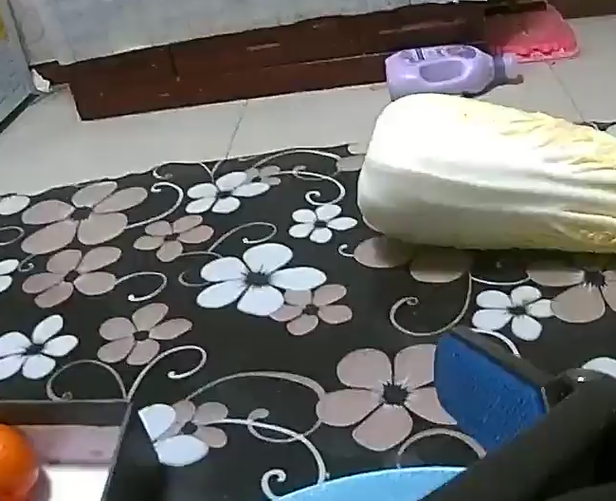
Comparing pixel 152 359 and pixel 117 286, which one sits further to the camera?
pixel 117 286

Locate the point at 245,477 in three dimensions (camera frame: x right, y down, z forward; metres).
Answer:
(-0.025, 0.101, 0.300)

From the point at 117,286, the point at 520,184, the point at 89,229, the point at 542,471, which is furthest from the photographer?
the point at 89,229

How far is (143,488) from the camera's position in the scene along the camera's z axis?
0.921ft

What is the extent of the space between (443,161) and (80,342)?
230 mm

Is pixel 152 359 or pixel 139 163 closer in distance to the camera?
pixel 152 359

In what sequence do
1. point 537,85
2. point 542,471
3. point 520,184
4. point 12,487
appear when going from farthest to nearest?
point 537,85 > point 520,184 > point 12,487 > point 542,471

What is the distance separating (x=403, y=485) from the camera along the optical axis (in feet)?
0.81

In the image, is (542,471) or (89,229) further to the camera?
(89,229)

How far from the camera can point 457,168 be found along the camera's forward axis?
1.199 ft

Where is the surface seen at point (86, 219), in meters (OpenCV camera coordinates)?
(-0.167, -0.022, 0.515)

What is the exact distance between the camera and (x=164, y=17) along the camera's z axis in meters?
1.71

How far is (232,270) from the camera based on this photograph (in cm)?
43.0

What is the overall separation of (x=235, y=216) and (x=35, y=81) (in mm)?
2005

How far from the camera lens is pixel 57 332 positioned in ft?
1.34

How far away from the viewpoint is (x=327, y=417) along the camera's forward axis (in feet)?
1.06

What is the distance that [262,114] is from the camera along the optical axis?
1.74 metres

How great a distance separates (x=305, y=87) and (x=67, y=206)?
52.03 inches

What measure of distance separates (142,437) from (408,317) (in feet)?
0.51

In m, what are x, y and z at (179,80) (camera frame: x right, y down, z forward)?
(-0.339, -0.453, 1.818)

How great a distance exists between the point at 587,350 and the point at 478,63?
135.6 centimetres

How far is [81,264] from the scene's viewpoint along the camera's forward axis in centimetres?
46.8

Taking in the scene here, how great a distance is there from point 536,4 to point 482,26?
40.6 cm
